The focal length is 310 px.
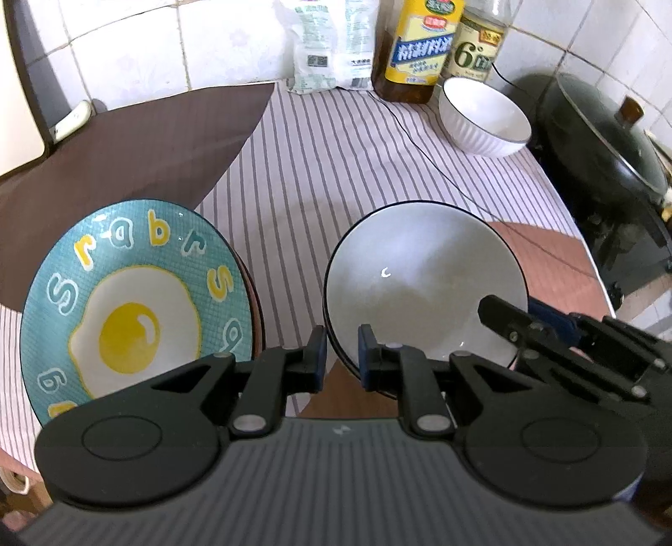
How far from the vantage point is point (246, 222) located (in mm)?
276

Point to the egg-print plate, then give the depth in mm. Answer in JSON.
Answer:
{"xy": [135, 303], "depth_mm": 226}

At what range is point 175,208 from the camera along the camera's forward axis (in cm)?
22.4

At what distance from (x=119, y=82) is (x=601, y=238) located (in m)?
0.75

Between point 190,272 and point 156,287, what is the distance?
0.140 feet

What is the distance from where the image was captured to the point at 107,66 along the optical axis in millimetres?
257

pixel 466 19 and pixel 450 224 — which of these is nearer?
pixel 450 224

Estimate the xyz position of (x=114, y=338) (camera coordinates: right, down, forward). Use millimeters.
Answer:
(-191, 60, 210)

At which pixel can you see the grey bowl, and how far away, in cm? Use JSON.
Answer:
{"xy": [424, 286], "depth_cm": 19.0}

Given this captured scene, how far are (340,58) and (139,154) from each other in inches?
10.40

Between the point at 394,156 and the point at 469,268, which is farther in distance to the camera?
the point at 394,156

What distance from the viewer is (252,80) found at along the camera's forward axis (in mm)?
359

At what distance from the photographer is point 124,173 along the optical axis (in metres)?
0.28

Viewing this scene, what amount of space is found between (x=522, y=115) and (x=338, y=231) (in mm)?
278

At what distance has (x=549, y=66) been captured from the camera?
37.5cm

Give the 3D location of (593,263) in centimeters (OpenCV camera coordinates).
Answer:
(34.9, -0.5, 32.7)

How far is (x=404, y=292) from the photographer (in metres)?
0.19

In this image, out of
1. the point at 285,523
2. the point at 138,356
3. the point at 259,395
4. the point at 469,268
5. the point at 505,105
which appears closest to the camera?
the point at 285,523

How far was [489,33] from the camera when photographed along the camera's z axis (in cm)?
26.7

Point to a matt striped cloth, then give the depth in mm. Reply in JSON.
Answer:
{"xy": [336, 168], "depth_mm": 316}
